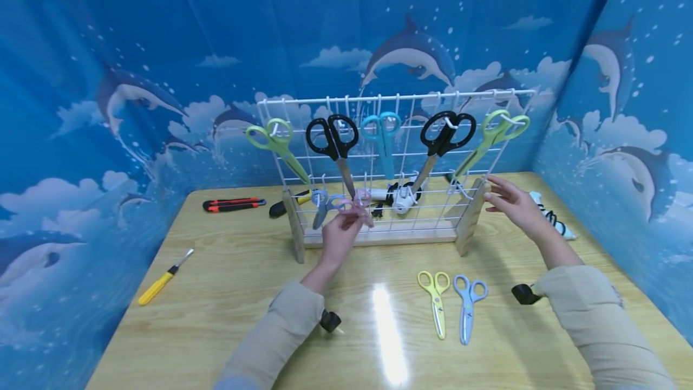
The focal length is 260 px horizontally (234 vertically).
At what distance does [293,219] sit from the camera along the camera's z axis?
1.611 feet

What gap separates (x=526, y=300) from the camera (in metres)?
0.386

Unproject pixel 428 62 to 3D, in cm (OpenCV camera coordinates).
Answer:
(16.4, -29.5, 51.6)

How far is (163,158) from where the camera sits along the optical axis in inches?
25.09

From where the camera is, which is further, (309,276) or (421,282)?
(421,282)

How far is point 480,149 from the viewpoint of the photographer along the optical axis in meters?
0.372

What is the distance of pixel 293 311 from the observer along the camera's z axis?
1.208ft

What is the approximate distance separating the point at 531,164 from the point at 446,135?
1.843ft

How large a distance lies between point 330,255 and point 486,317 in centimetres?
31.7

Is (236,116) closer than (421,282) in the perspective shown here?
No

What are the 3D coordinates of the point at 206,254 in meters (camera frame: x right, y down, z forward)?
(-0.322, 0.150, 0.586)

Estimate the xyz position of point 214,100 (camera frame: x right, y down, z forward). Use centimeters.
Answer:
(-28.6, -22.6, 55.4)

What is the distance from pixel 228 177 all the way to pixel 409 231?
51.0 centimetres

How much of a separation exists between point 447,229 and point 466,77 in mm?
367

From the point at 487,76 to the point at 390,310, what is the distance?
0.570 meters

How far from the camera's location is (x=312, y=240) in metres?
0.585

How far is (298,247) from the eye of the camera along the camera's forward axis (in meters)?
0.534

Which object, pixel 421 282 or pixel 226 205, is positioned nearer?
pixel 421 282

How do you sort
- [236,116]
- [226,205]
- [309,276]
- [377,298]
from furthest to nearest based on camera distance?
[226,205] → [236,116] → [377,298] → [309,276]

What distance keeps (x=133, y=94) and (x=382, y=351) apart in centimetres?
73.0

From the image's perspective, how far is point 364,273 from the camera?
54.1 cm

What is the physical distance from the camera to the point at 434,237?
58.2 centimetres

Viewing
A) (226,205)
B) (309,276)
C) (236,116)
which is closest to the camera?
(309,276)
